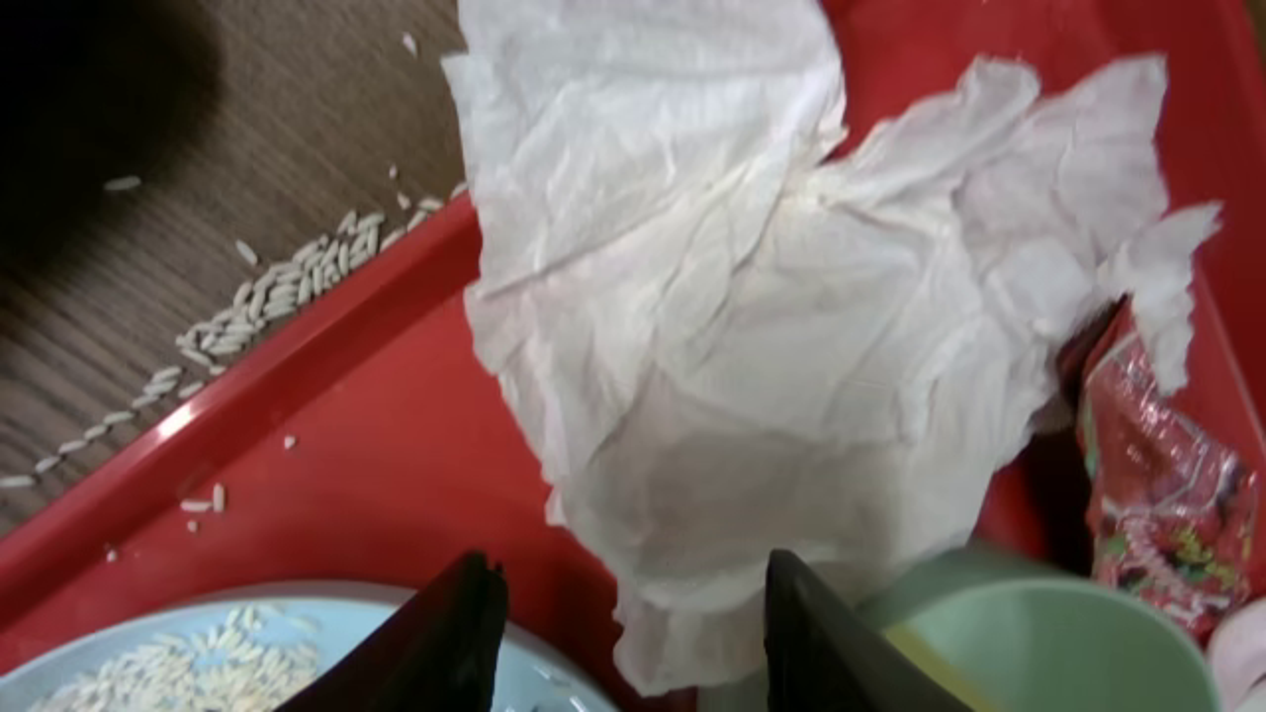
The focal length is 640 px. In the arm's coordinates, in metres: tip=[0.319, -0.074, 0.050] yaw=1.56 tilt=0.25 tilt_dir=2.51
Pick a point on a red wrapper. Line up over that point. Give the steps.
Red wrapper: at (1172, 513)
Going straight down, the gripper lands at: (617, 538)
Offset right in the picture ≈ 0.147 m
Offset up in the picture ≈ -0.022 m, after correcting for the viewing angle (in raw pixels, the point is above the landing spot)
Picture right, in the arm's axes = (cos(yaw), sin(yaw)) = (cos(1.56), sin(1.56)) = (0.011, 1.000)
Picture up, in the arm's axes = (-sin(yaw), cos(yaw)) = (-1.000, 0.011)
Move = offset right × picture right + offset up × picture up = 0.147 × (0.011, 1.000) + (-0.022) × (-1.000, 0.011) = (0.024, 0.147) m
Goal = tip + move = (0.319, -0.074) + (0.024, 0.147) = (0.343, 0.073) m
Distance to move = √(0.024² + 0.147²) = 0.149 m
Lined up already (within 0.02 m)? 0.149 ≥ 0.02, so no
